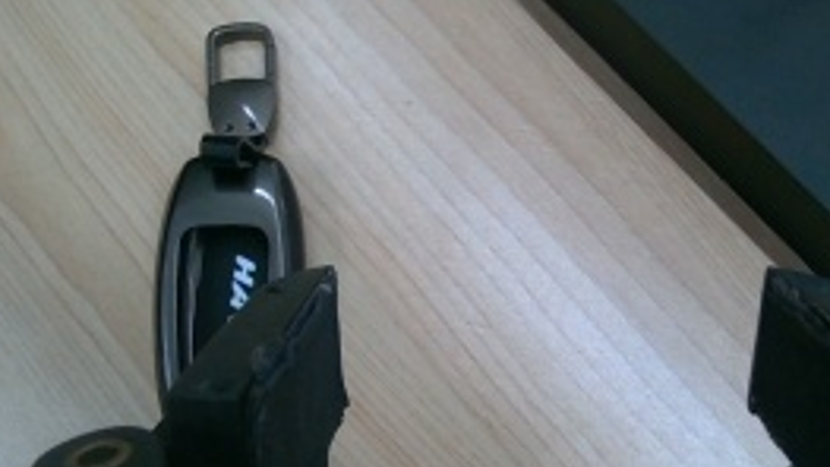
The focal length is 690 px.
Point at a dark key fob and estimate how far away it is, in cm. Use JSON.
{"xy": [231, 244], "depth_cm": 19.4}
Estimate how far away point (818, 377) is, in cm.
8.4
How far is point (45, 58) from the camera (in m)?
0.221
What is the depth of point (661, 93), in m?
0.219
